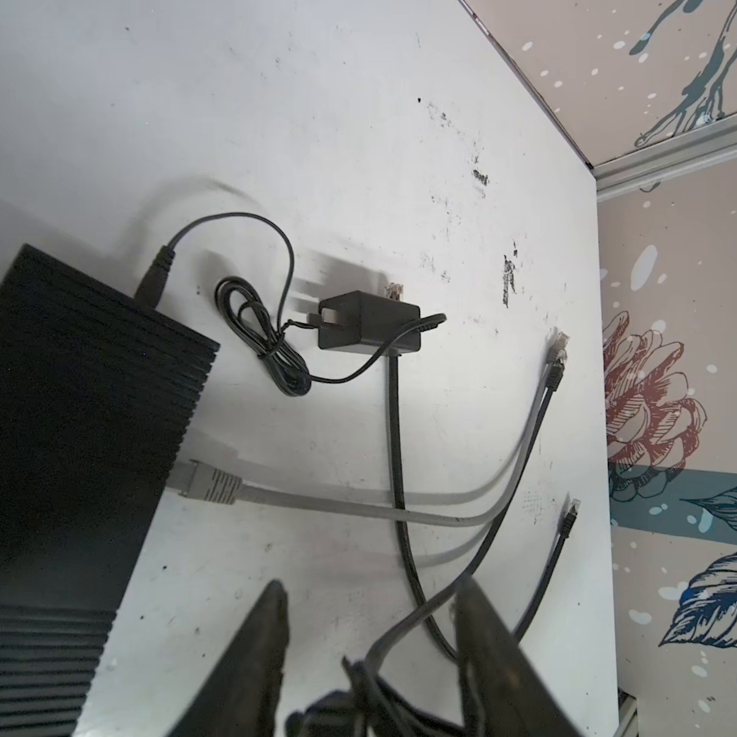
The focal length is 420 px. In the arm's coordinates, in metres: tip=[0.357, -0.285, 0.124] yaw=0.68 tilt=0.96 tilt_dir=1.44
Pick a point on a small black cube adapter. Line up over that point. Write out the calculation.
Small black cube adapter: at (357, 320)
Where the gripper would land: (169, 521)
Gap right in the picture ≈ 0.071 m
Gap up in the picture ≈ 0.084 m
Picture right, in the arm's axes = (cos(yaw), sin(yaw)) = (cos(0.68), sin(0.68)) = (0.778, 0.629)
Picture up, in the arm's axes = (-sin(yaw), cos(yaw)) = (-0.629, 0.778)
Move = gap right × picture right + gap up × picture up = 0.071 × (0.778, 0.629) + 0.084 × (-0.629, 0.778) = (0.002, 0.110) m
New position = tip + move = (0.357, -0.285) + (0.002, 0.110) = (0.359, -0.175) m
Length of the move = √(0.002² + 0.110²) = 0.110 m
Lined up already (within 0.02 m)? 0.110 ≥ 0.02, so no
